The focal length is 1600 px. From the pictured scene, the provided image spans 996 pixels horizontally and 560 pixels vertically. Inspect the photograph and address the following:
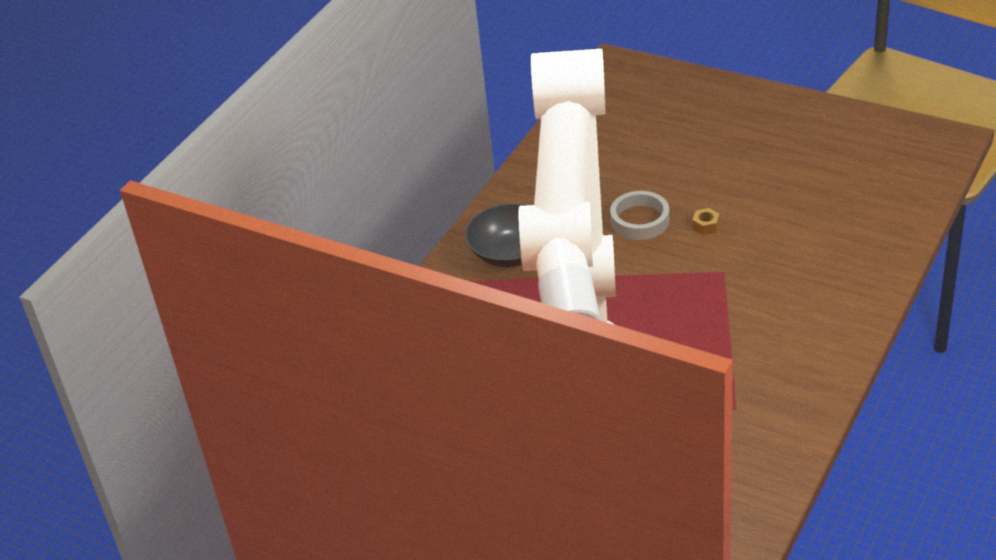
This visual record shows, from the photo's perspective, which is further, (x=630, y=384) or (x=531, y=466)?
(x=531, y=466)

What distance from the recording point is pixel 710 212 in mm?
2558

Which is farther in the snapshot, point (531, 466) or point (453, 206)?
point (453, 206)

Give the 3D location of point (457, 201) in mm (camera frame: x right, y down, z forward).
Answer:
(-81, -160, 3241)

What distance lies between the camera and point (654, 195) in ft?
8.517

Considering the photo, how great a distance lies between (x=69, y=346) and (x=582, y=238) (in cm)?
75.1

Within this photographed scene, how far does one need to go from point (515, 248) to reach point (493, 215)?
0.068 metres

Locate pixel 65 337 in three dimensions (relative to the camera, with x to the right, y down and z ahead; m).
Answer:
(-0.607, 0.081, 2.254)

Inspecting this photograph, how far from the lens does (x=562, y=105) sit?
82.79 inches

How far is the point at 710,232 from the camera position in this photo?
2.548 metres

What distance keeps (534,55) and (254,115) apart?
59.2 cm

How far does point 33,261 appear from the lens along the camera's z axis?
13.613 feet

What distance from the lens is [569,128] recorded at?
2102mm

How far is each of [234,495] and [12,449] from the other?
1646 millimetres

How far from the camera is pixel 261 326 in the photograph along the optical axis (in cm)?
189.4

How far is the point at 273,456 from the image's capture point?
2.074 m

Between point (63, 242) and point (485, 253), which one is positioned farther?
point (63, 242)
